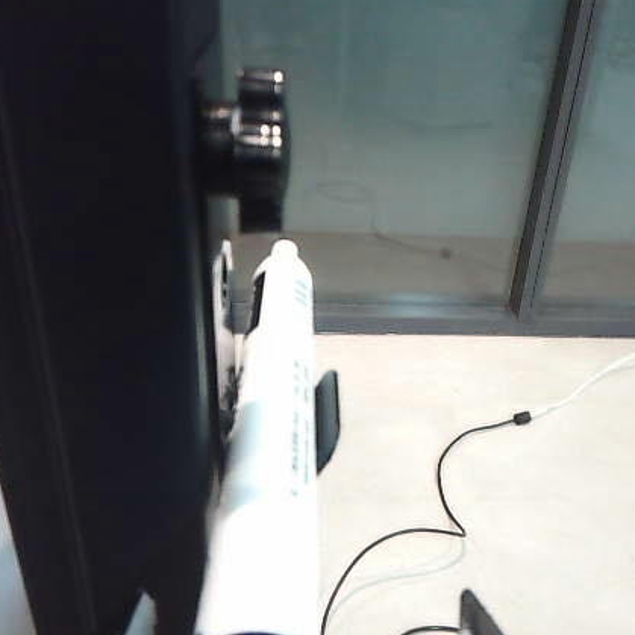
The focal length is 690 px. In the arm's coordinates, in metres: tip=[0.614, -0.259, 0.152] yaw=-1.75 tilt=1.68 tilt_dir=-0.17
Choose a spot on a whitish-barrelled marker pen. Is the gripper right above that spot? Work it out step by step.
Whitish-barrelled marker pen: pixel (270, 473)
Going straight down, the gripper lands at: (309, 601)
Error right in the picture ≈ -0.008 m
Error up in the picture ≈ 0.018 m
Picture right, in the arm's axes = (cos(yaw), sin(yaw)) = (cos(-1.75), sin(-1.75)) = (-0.178, -0.984)
Picture up, in the arm's axes = (-sin(yaw), cos(yaw)) = (0.984, -0.178)
Move = error right × picture right + error up × picture up = -0.008 × (-0.178, -0.984) + 0.018 × (0.984, -0.178) = (0.019, 0.005) m
New position = tip + move = (0.614, -0.259) + (0.019, 0.005) = (0.633, -0.254) m
Distance to move = √(0.019² + 0.005²) = 0.01965 m
Lined up (within 0.02 m)? 0.01965 < 0.02, so yes
